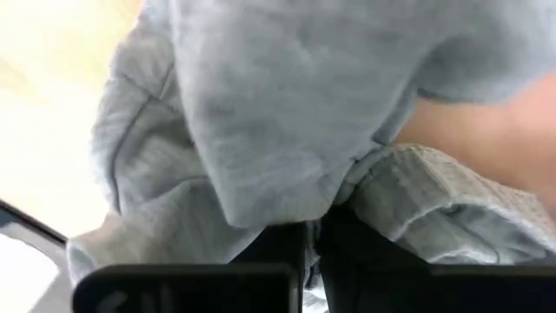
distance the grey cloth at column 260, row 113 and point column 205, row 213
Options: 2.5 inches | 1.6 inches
1.6 inches
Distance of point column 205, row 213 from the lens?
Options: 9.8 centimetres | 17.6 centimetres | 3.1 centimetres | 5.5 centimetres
9.8 centimetres
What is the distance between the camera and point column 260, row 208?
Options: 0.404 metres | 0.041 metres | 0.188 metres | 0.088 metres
0.088 metres
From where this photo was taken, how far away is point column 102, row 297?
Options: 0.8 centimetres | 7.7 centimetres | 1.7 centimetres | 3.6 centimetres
3.6 centimetres
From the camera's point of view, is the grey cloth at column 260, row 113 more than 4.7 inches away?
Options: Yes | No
No
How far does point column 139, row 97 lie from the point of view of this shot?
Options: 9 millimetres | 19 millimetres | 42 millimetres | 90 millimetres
90 millimetres
